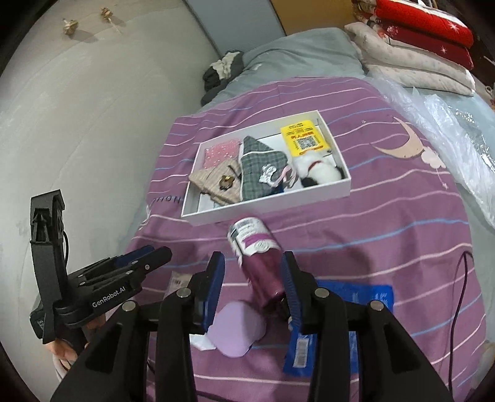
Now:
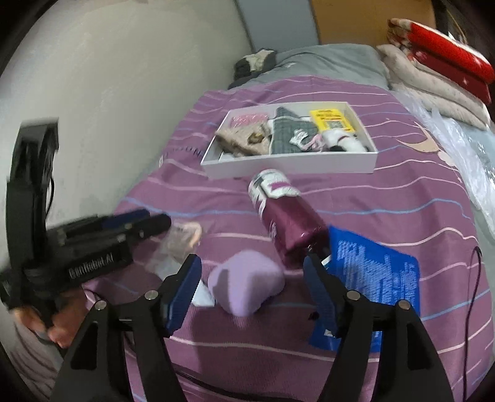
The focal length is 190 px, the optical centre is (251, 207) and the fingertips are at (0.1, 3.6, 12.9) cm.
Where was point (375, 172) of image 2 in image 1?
[351, 195]
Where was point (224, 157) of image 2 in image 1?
[202, 201]
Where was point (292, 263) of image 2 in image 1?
[269, 311]
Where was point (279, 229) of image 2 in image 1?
[256, 282]
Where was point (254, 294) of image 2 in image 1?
[243, 339]
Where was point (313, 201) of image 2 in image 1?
[289, 239]
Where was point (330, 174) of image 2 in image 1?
[305, 206]
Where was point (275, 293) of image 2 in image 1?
[259, 337]
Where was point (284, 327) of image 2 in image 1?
[268, 363]
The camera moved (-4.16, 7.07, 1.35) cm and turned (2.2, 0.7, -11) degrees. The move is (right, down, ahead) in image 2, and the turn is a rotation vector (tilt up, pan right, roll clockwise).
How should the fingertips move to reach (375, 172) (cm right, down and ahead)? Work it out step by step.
In image 1: (351, 195)
Lens distortion: too large to triangulate
Depth ≈ 23.4 cm
Right of the camera ≈ 18.1 cm
Down from the camera ≈ -5.1 cm
From the fingertips = (right, down, depth) - fingertips = (18.1, -5.1, 23.4) - (0.1, 3.6, 12.9) = (18.0, -8.7, 10.5) cm
Between the fingers? no
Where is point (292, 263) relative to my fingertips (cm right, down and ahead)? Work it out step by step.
In image 1: (269, 311)
Lens distortion: too large to triangulate
Depth ≈ 16.8 cm
Right of the camera ≈ 3.7 cm
Down from the camera ≈ 5.1 cm
From the fingertips = (right, down, depth) - fingertips = (3.7, 5.1, 16.8) - (0.1, 3.6, 12.9) = (3.6, 1.5, 3.9) cm
Between the fingers? no
